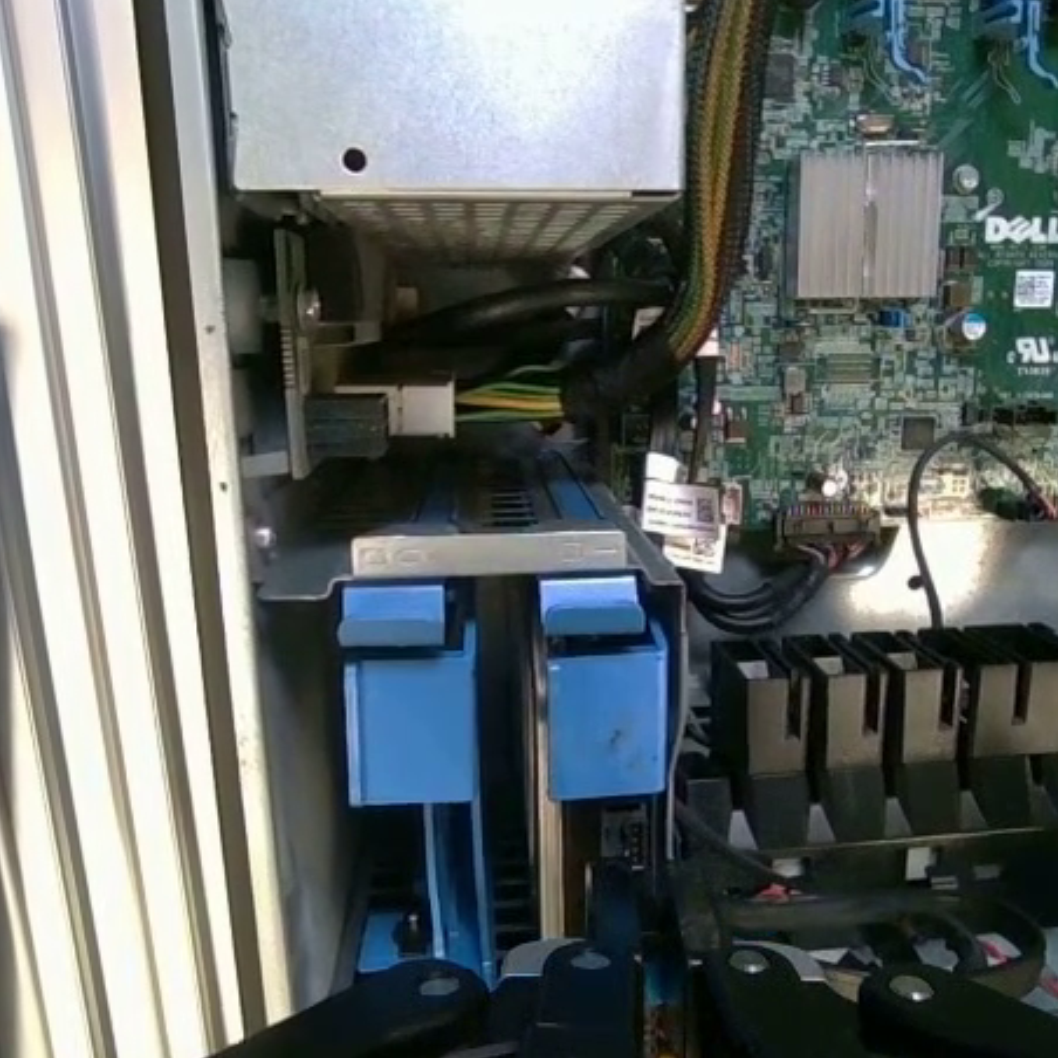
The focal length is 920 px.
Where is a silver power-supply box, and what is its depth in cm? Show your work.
Position in the image: (473, 108)
Opposite edges: (230, 110), (682, 110)
Size in the image = 682 - 230 = 452 px
True size: about 6.1 cm
Depth = focal length * true size / size in the image = 920 * 6.1 / 452 = 12.4 cm
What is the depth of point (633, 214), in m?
0.148
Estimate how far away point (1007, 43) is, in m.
0.267
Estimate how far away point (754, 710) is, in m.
0.225
